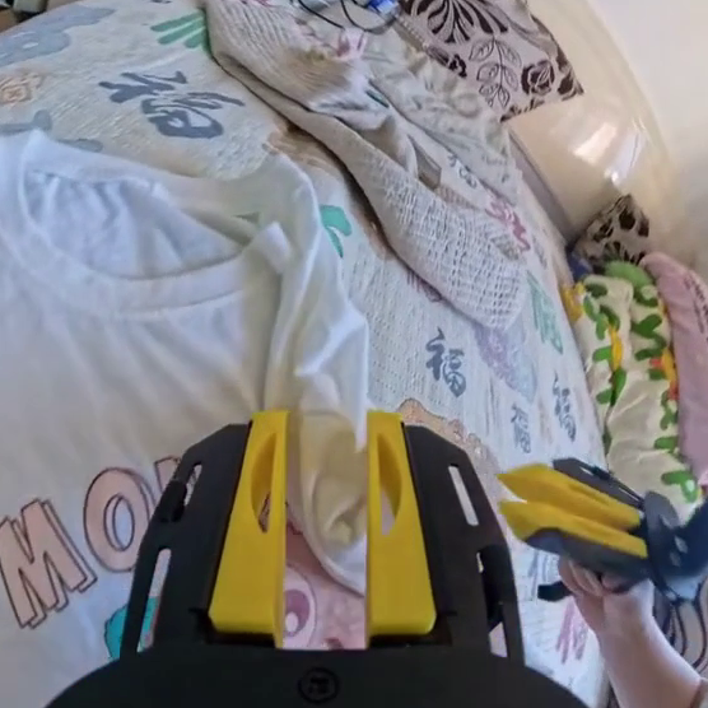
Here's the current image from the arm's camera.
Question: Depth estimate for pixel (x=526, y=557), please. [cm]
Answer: 31.8 centimetres

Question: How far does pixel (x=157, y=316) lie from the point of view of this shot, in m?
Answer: 0.155 metres

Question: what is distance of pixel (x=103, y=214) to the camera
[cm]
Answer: 15.8 centimetres

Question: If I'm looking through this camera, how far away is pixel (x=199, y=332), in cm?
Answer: 16.5 centimetres

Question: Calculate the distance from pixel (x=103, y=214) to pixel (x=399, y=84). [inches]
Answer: 22.5 inches

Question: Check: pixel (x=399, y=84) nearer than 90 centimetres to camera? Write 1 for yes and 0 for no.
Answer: 1

